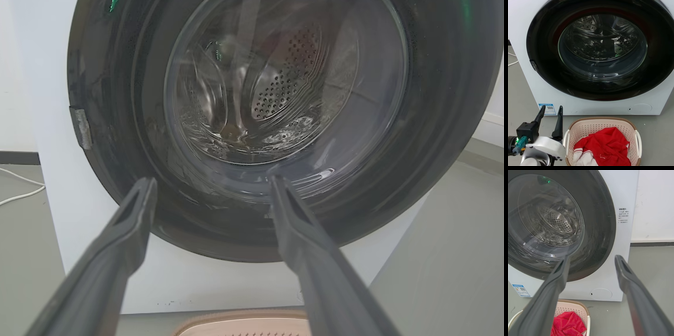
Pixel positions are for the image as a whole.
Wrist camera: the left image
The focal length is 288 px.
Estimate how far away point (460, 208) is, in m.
1.079
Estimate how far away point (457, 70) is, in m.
0.334
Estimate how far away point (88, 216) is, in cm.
43.4
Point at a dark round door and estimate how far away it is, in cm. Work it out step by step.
Position in the image: (431, 112)
Edges: (70, 114), (482, 114)
Span in the image = 482 - 70 = 412 px
True span ≈ 50.0 cm
Depth = focal length · true span / span in the image = 288 · 50.0 / 412 = 35.0 cm
